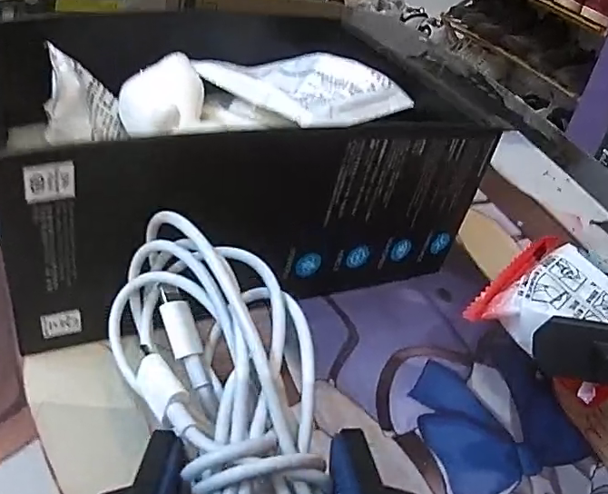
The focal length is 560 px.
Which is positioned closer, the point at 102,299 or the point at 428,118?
the point at 102,299

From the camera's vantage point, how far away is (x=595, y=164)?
435mm

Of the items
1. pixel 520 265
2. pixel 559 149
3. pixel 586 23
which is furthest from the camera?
pixel 586 23

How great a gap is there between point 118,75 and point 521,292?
18.9 centimetres

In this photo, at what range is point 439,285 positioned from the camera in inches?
9.46

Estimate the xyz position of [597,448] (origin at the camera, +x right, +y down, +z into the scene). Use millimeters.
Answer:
(117, 75, 187)

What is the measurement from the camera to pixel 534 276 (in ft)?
0.608

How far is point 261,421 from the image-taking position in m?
0.113

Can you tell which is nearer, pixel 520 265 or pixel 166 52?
pixel 520 265

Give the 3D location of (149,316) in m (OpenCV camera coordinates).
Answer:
(-0.042, 0.018, 0.145)

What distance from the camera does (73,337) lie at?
166 mm

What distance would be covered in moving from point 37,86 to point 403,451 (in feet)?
0.671

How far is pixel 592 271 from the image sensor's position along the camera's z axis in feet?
0.613

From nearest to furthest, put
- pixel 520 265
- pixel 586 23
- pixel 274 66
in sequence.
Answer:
pixel 520 265 < pixel 274 66 < pixel 586 23

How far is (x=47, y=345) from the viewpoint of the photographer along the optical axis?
0.163 metres

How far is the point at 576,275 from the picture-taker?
0.606 feet

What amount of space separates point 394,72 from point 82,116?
0.454ft

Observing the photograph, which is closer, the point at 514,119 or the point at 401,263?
the point at 401,263

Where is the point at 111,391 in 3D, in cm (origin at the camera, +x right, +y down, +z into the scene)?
(-5.9, 4.4, 15.9)

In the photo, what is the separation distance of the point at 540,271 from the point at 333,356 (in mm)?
80

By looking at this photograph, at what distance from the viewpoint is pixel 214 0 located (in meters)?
2.114

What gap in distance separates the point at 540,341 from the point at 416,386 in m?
0.048

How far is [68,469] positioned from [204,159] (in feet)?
0.308
